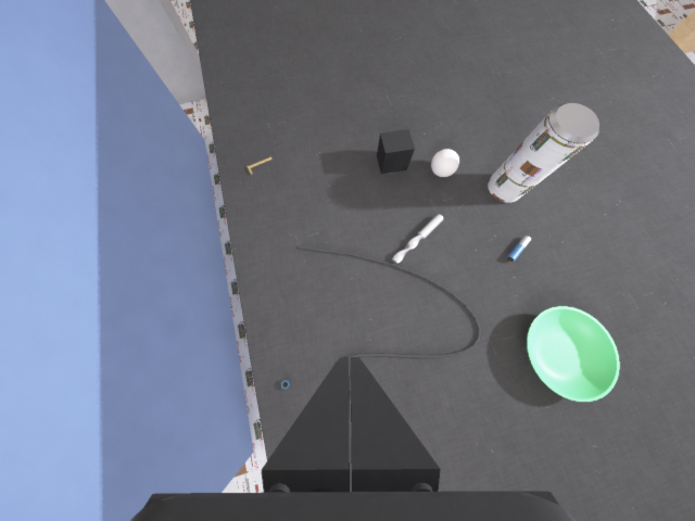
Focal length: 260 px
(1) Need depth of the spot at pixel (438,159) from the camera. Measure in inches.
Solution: roughly 14.9 inches
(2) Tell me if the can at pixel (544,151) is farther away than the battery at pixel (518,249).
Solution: no
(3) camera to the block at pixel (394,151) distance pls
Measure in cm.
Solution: roughly 36.2 centimetres
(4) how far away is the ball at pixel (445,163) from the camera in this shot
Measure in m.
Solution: roughly 0.373 metres
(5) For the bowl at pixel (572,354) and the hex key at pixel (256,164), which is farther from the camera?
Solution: the hex key
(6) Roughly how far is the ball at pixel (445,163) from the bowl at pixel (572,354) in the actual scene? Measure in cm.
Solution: roughly 30.3 centimetres
